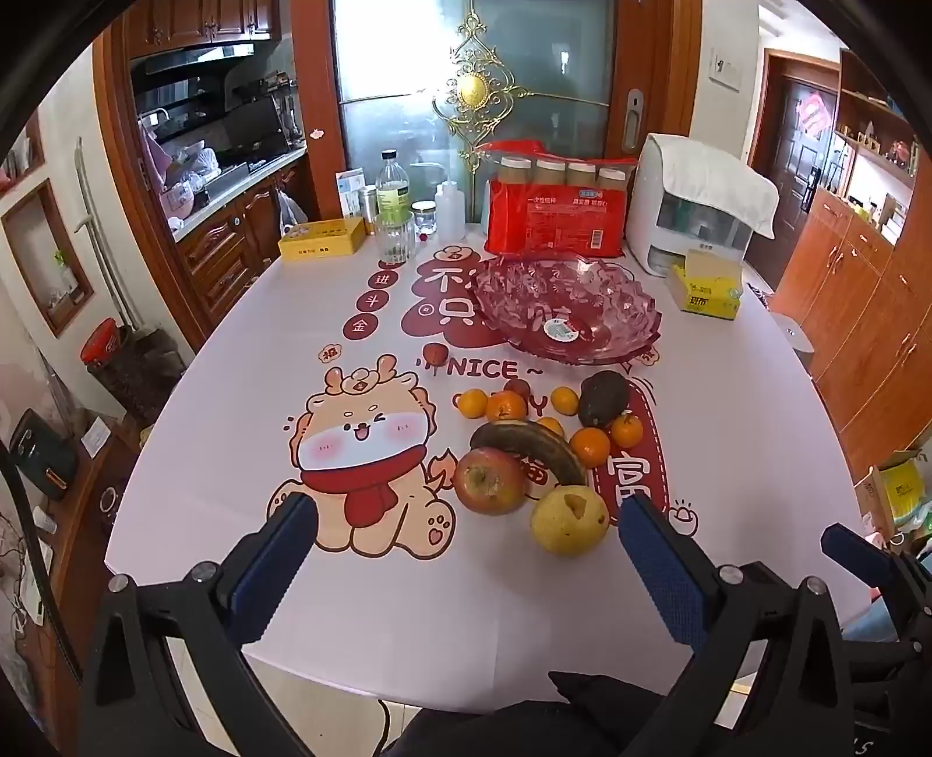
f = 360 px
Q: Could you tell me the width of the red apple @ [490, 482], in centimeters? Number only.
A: 6.9
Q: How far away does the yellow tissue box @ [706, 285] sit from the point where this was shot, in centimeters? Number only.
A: 53.7
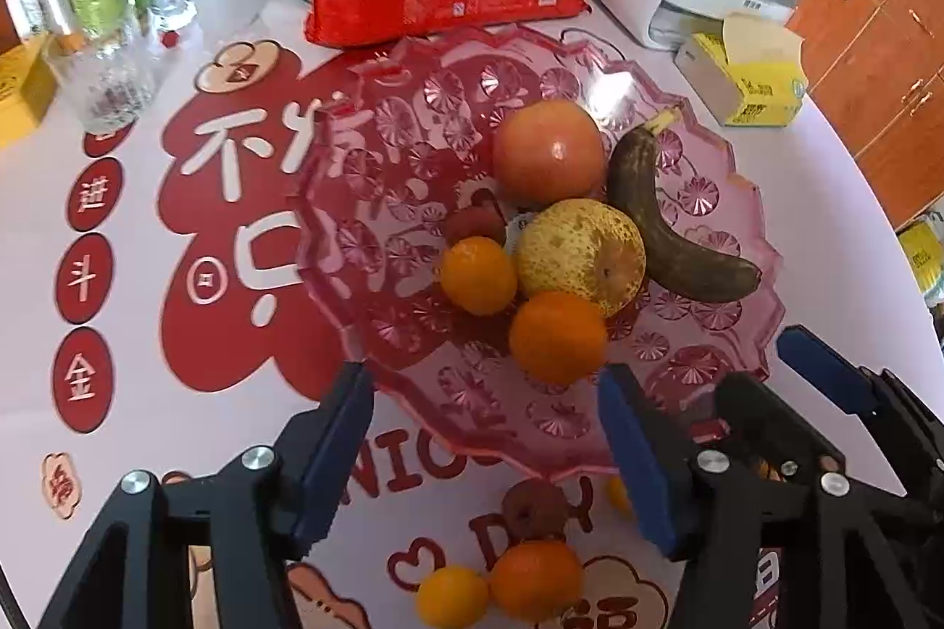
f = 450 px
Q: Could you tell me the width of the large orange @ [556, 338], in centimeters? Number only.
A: 4.6
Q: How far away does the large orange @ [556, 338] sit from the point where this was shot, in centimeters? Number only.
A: 19.5
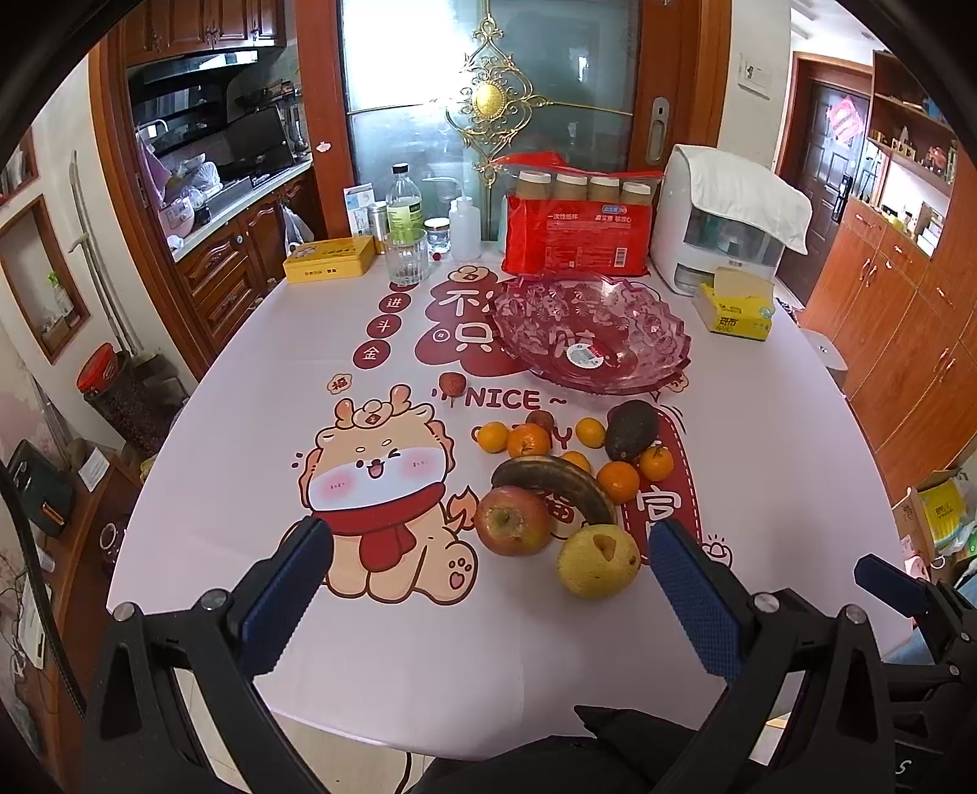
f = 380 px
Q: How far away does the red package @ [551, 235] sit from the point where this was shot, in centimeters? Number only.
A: 60.2
